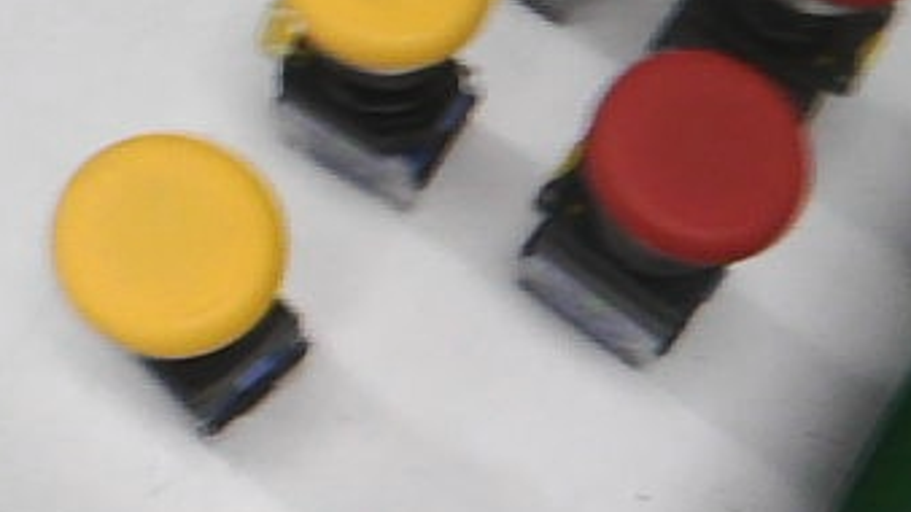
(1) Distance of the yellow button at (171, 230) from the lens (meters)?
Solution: I'd estimate 0.212 meters.
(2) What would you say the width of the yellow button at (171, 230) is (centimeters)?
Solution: It measures about 3.7 centimeters.
